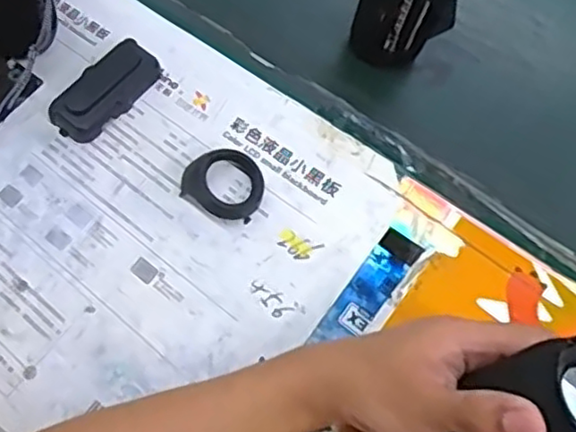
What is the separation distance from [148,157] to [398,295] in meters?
0.227

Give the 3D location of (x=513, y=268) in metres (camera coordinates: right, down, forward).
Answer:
(0.166, 0.036, 0.542)

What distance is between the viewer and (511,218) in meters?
0.558

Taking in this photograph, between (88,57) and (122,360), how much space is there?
276 millimetres

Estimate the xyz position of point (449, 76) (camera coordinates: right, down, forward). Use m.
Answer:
(0.148, -0.132, 0.631)

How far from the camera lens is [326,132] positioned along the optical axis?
57.2 centimetres

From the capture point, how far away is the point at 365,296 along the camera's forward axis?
524 mm

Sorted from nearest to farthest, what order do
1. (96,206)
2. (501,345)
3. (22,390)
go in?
(501,345) → (22,390) → (96,206)

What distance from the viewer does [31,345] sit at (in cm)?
48.3

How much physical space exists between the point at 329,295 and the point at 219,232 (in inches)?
3.80

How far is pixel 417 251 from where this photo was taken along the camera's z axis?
0.541m

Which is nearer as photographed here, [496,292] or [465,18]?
[496,292]

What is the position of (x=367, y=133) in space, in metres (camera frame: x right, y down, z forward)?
(0.066, -0.072, 0.572)

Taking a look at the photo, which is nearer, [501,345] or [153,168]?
[501,345]

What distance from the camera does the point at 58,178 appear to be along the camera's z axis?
532 millimetres

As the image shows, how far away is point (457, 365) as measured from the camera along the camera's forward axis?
41.2cm

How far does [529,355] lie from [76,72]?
0.410 metres

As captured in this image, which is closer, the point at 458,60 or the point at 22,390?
the point at 22,390

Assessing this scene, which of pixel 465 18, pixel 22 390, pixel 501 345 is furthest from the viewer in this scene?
pixel 465 18

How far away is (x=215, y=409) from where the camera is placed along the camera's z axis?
42.0 cm

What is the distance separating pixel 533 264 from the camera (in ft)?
1.789

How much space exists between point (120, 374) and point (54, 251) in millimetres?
110

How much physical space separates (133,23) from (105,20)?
2.9 cm
